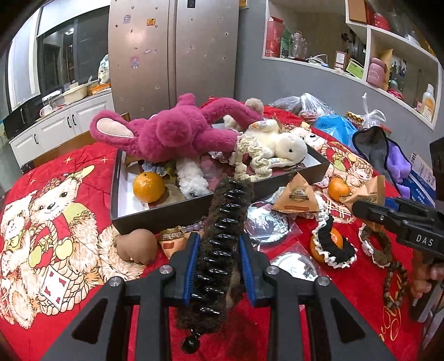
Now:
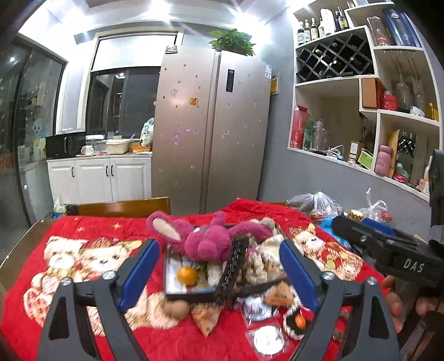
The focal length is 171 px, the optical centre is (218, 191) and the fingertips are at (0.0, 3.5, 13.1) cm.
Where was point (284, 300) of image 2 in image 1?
[305, 204]
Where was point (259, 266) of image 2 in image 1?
[257, 152]
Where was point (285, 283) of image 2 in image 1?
[302, 177]
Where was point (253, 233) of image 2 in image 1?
[235, 115]
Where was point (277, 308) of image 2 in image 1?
[294, 221]
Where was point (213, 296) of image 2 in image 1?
[192, 211]
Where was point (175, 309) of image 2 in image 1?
[128, 245]
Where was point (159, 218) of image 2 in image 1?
[104, 118]
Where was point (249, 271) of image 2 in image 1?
[240, 166]
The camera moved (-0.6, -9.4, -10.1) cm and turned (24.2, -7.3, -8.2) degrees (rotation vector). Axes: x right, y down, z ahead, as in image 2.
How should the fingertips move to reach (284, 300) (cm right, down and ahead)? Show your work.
In image 1: (305, 204)
Lens distortion: too large to triangulate
Depth by eye ≈ 23.4 cm
Right of the camera ≈ 11.4 cm
Down from the camera ≈ 18.7 cm
Offset = (right, down, depth) − fingertips = (11.4, 18.7, 23.4) − (0.0, 3.5, 13.1) = (11.4, 15.2, 10.3) cm
Is that point where the fingertips would close? no
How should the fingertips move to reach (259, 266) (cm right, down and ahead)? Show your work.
In image 1: (257, 152)
Lens distortion: too large to triangulate
Depth by eye ≈ 28.1 cm
Right of the camera ≈ 7.4 cm
Down from the camera ≈ 13.6 cm
Offset = (right, down, depth) − fingertips = (7.4, 13.6, 28.1) − (0.0, 3.5, 13.1) = (7.4, 10.1, 15.0) cm
Is that point where the fingertips would close? no
